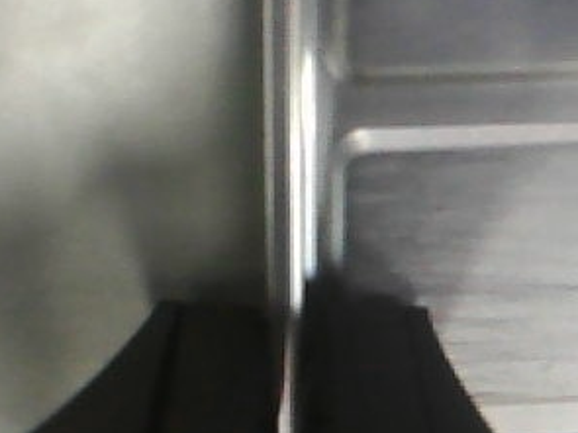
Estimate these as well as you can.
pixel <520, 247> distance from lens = 5.1 in
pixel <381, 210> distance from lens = 4.8 in
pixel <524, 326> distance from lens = 5.3 in
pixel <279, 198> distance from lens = 4.4 in
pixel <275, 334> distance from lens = 4.4 in
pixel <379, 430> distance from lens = 3.5 in
